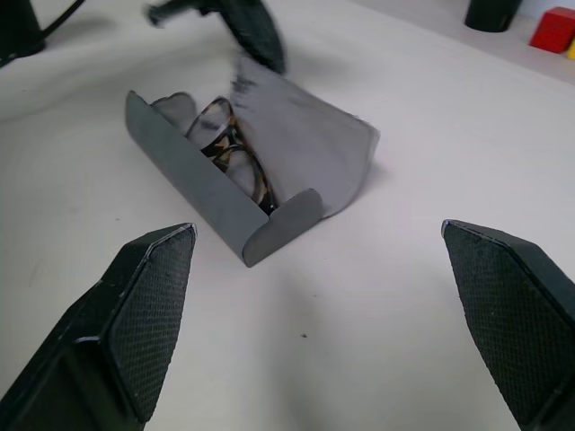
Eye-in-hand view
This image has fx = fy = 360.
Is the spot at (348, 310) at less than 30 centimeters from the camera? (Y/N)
Y

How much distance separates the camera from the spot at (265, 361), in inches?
~5.9 inches

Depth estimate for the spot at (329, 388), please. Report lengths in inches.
~5.6 inches

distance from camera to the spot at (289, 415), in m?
~0.136 meters

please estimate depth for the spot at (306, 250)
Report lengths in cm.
~19.6 centimeters

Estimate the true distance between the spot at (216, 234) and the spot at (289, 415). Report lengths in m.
~0.104 meters

